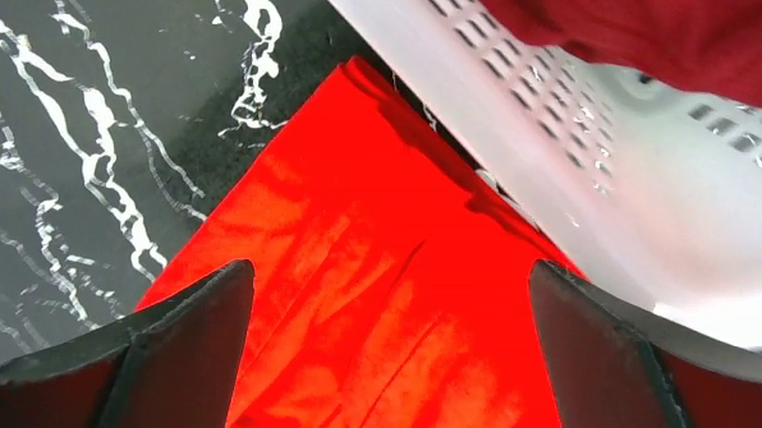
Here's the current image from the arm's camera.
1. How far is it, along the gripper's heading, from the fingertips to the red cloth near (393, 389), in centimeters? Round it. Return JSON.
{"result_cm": 2}
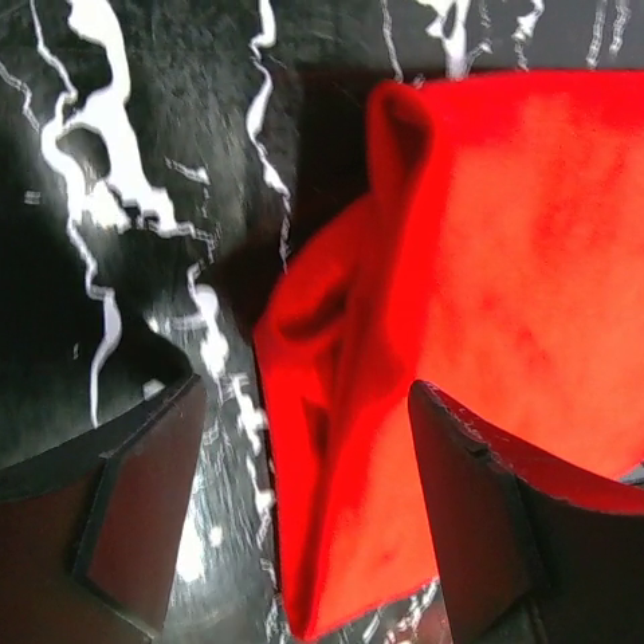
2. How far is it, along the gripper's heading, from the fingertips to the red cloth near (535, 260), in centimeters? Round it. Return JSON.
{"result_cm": 6}
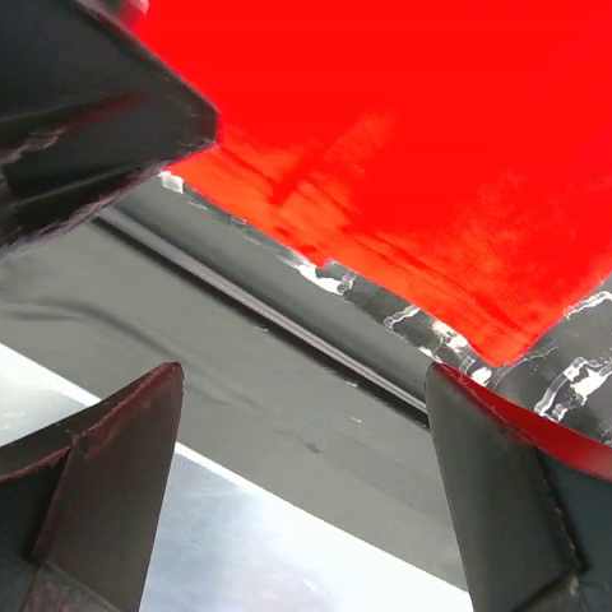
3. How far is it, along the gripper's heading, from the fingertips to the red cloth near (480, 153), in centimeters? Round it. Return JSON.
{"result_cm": 10}
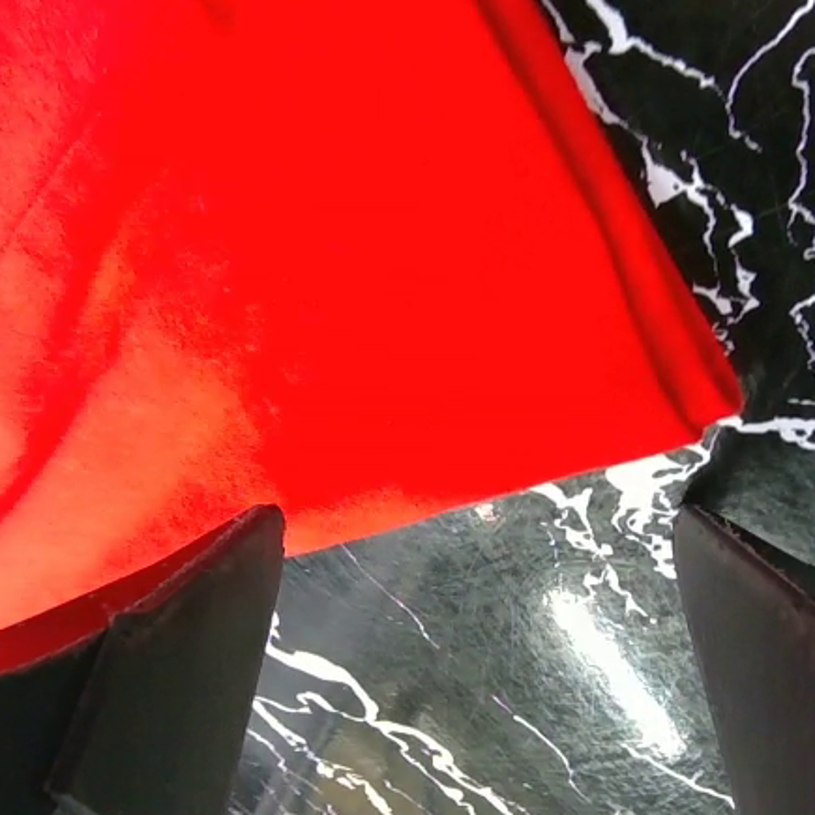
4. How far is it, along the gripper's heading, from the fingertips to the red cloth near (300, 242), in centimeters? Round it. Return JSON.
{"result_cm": 3}
